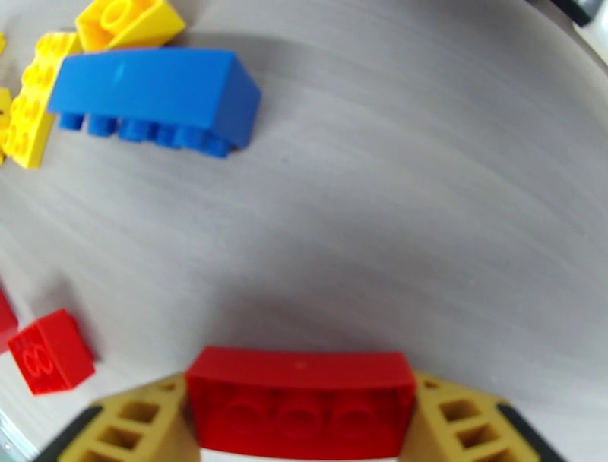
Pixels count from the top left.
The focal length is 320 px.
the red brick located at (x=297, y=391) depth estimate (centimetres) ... 7
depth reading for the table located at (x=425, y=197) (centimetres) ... 9
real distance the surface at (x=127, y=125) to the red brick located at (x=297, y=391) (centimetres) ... 8
